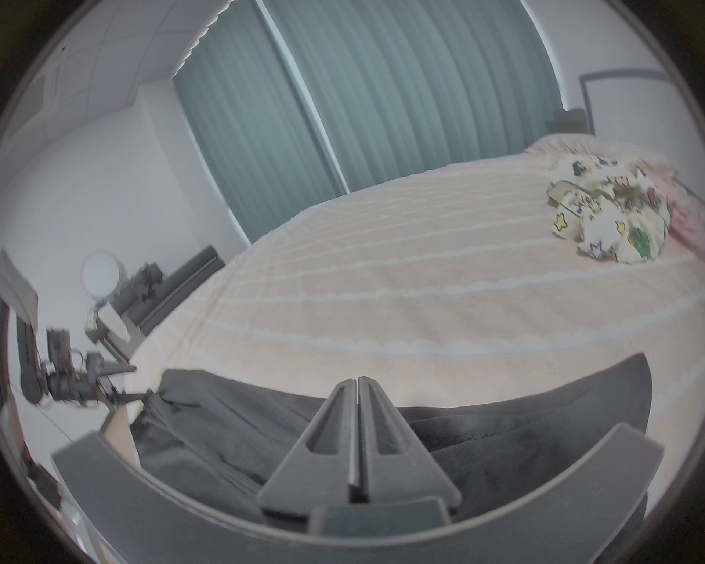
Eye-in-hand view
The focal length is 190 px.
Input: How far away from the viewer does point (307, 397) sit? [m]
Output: about 0.153 m
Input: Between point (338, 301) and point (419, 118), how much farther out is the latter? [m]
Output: about 0.754 m
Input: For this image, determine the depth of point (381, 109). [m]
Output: about 1.050 m
